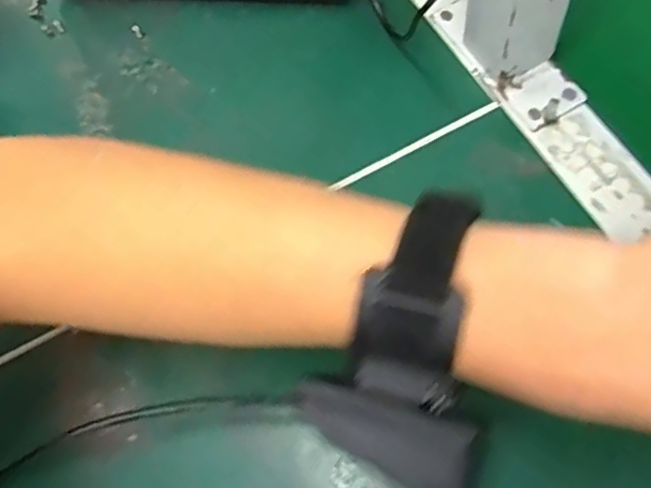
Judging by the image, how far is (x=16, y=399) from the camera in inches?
12.31

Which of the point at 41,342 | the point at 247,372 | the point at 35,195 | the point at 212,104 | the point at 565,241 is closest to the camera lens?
the point at 565,241

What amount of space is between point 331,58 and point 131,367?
7.51 inches

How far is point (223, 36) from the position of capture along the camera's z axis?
1.249 ft

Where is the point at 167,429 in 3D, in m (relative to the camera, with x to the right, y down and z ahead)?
(-0.065, 0.077, 0.301)

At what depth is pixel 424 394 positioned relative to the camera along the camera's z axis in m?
0.233

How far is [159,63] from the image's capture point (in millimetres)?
377

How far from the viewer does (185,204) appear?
0.789 feet

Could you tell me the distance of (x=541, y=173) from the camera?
12.78 inches

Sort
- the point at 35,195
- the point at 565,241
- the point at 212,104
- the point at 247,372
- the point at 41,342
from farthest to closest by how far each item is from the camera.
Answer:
the point at 212,104 > the point at 41,342 > the point at 247,372 > the point at 35,195 > the point at 565,241

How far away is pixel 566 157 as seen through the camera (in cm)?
32.6

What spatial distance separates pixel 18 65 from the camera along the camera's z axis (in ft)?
1.262

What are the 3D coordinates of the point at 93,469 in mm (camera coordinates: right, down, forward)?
(-92, 90, 295)

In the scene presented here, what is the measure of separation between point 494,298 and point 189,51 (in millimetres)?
252

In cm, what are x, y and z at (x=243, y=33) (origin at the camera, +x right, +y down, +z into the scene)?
(-4.7, -12.4, 37.9)

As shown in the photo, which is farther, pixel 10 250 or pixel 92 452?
pixel 92 452

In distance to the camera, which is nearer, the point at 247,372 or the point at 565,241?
the point at 565,241

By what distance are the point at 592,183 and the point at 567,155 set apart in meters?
0.020

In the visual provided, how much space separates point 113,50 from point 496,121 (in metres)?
0.224

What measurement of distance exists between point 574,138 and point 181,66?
225 mm

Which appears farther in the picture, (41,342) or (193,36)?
(193,36)

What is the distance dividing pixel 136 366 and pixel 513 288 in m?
0.179

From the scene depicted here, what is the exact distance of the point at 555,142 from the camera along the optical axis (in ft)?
1.082
